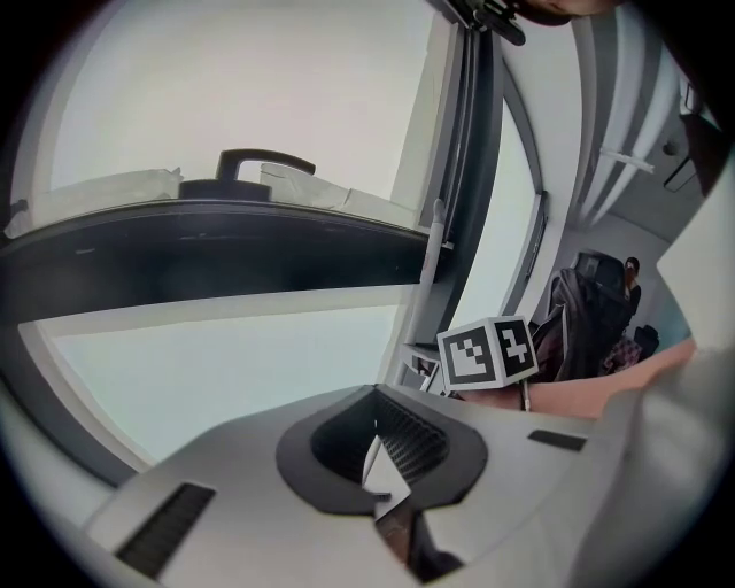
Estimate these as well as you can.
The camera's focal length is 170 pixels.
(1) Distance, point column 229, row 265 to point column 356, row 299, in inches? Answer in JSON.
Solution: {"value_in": 9.7}
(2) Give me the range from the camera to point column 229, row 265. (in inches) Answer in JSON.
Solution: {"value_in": 6.2}
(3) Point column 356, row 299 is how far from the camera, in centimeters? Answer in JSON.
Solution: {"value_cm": 36.4}
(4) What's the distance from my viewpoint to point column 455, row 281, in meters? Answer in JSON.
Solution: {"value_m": 0.383}
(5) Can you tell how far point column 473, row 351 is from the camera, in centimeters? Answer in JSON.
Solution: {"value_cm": 14.7}
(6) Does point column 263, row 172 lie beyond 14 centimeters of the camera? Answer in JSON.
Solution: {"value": true}
